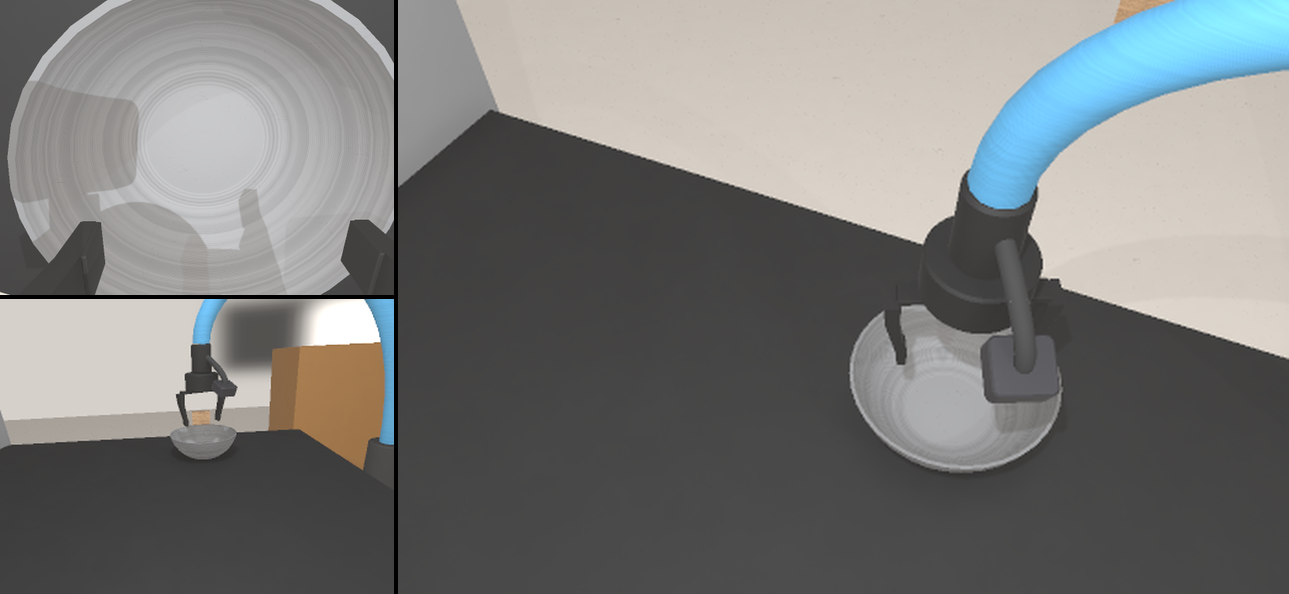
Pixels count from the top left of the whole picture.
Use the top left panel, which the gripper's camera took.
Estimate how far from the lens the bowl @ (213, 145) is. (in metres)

~0.184 metres

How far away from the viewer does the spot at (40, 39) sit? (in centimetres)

~15.5 centimetres

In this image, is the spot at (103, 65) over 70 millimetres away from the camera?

yes

